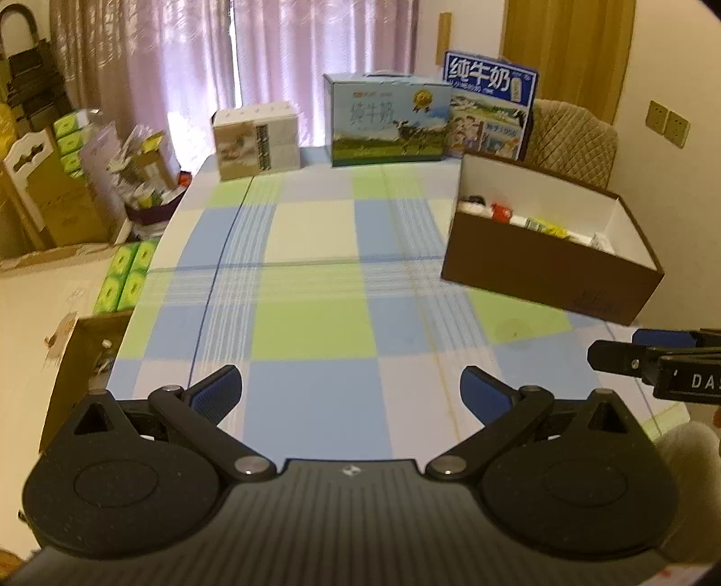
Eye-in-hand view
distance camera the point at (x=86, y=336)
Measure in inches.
Depth: 23.5 inches.
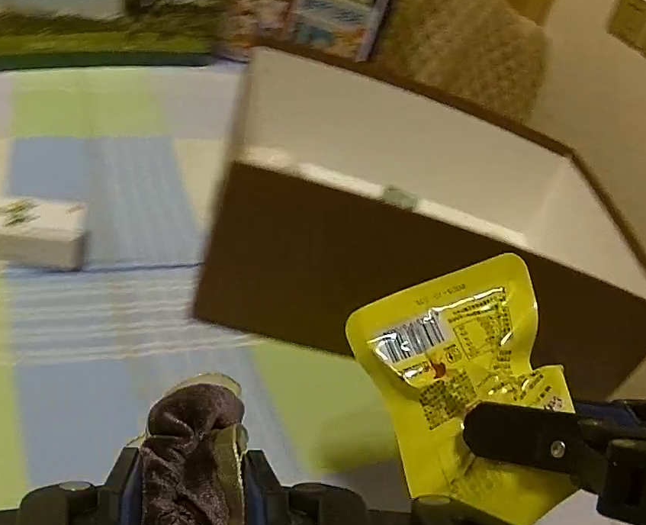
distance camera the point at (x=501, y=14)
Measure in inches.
Depth: 35.5 inches.
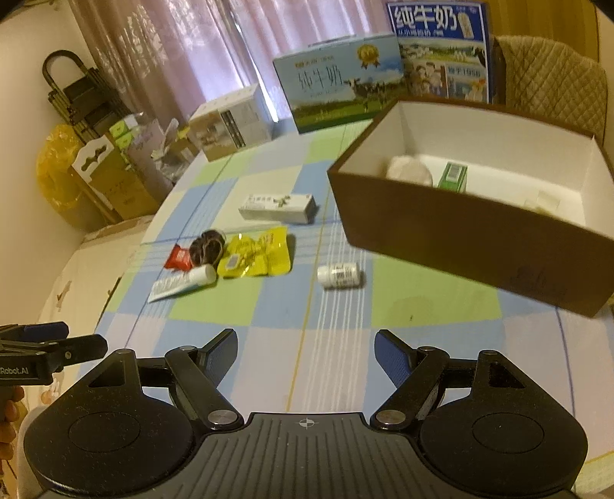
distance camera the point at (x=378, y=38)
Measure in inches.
Depth: 17.6 inches.
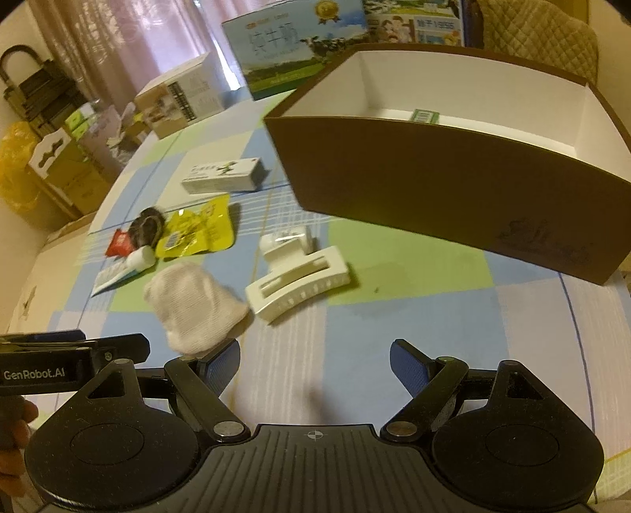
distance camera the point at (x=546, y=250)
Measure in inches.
Depth: 7.8 inches.
